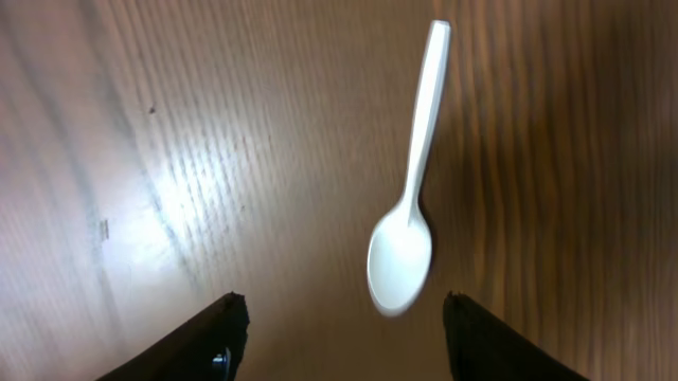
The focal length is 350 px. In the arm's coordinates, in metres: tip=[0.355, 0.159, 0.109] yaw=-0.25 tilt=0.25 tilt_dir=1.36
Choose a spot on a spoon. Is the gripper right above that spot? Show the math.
Spoon: at (398, 254)
Going straight down, the gripper lands at: (342, 206)
Offset right in the picture ≈ 0.034 m
Offset up in the picture ≈ -0.027 m
Picture right, in the arm's axes = (cos(yaw), sin(yaw)) = (cos(-0.25), sin(-0.25)) = (0.969, -0.247)
Picture up, in the arm's axes = (-sin(yaw), cos(yaw)) = (0.247, 0.969)
Move = offset right * picture right + offset up * picture up = 0.034 * (0.969, -0.247) + (-0.027) * (0.247, 0.969) = (0.026, -0.035) m
New position = tip + move = (0.355, 0.159) + (0.026, -0.035) = (0.381, 0.124) m
Distance to move = sqrt(0.026^2 + (-0.035)^2) = 0.044 m
Lined up (within 0.02 m)? 0.044 >= 0.02, so no
